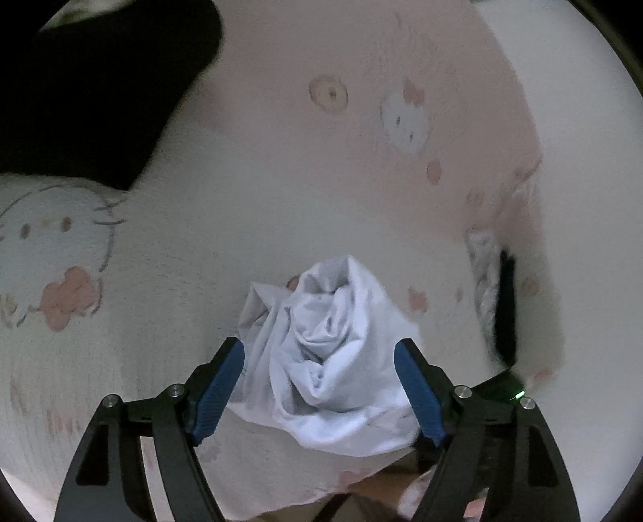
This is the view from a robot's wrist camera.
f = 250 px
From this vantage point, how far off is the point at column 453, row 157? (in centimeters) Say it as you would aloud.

Fifty centimetres.

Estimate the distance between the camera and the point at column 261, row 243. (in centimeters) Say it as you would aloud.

Twenty-three centimetres.

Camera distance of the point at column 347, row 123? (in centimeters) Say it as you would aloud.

Thirty-five centimetres.

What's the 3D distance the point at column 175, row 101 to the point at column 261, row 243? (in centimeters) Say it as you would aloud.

Nineteen centimetres.

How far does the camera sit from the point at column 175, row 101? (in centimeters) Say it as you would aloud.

Nineteen centimetres.

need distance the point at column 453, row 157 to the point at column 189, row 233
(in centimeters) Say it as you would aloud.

Fifty-nine centimetres.

